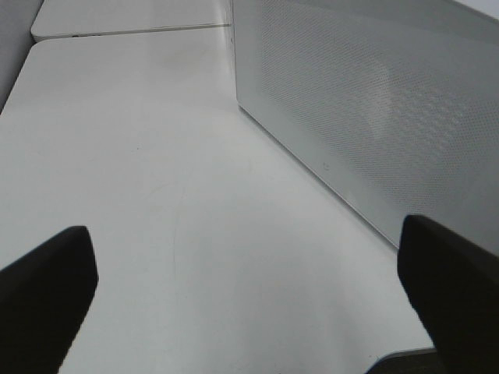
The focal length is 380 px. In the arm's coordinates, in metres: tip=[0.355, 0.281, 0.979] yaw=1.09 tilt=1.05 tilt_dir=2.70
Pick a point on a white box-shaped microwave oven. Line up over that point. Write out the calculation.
White box-shaped microwave oven: at (376, 89)
Going straight down, the gripper lands: below the picture
Error right in the picture ≈ 0.103 m
Error up in the picture ≈ 0.201 m
Picture right, in the arm's axes = (cos(yaw), sin(yaw)) = (cos(1.09), sin(1.09)) = (0.462, 0.887)
Picture up, in the arm's axes = (-sin(yaw), cos(yaw)) = (-0.887, 0.462)
Move = error right · picture right + error up · picture up = 0.103 · (0.462, 0.887) + 0.201 · (-0.887, 0.462) = (-0.131, 0.184) m
Goal = tip + move = (0.355, 0.281) + (-0.131, 0.184) = (0.224, 0.465) m
Distance to move = √((-0.131)² + 0.184²) = 0.226 m
Lined up already (within 0.02 m)? 0.226 ≥ 0.02, so no
